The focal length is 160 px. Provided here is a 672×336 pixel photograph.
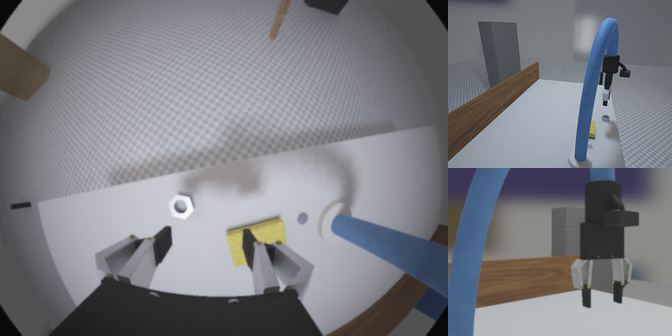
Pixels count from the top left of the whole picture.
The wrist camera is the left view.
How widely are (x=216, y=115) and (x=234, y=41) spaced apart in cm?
69.0

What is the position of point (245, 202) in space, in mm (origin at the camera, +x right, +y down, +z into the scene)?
(38, 62, 285)

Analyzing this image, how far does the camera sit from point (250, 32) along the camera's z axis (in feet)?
3.416

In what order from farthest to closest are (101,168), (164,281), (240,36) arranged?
(240,36), (101,168), (164,281)

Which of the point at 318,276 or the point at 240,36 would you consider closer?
the point at 318,276

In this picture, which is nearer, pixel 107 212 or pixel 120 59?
pixel 107 212

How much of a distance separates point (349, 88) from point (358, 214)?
1395mm

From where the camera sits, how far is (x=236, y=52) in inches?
40.31

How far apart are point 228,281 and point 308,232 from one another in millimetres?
191

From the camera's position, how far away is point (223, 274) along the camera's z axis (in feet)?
0.906

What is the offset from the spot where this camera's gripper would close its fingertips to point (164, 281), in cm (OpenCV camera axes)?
(-11.0, 17.3, 12.6)

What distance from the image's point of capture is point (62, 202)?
26.8cm

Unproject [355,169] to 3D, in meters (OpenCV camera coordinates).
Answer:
(0.310, 0.003, 0.297)

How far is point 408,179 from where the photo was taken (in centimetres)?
30.6

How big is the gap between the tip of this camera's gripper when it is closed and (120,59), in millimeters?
1596

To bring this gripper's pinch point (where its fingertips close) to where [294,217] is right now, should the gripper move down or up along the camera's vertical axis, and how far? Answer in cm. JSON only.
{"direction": "down", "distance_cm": 3.0}

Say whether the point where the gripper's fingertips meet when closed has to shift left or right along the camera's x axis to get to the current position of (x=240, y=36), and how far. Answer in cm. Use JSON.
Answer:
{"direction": "right", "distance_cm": 15.0}

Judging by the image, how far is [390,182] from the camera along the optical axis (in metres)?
0.301

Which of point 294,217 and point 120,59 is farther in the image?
point 120,59

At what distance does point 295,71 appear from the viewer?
1.033 metres

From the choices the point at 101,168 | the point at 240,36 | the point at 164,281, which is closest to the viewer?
the point at 164,281

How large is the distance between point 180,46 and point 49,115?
1568mm

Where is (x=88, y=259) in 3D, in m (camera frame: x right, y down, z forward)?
(-0.342, 0.231, 0.264)

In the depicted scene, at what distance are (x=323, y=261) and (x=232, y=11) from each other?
1.886m

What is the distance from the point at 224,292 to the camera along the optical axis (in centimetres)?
27.4

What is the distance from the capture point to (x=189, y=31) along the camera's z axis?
3.361ft

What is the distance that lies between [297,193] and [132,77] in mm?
1333
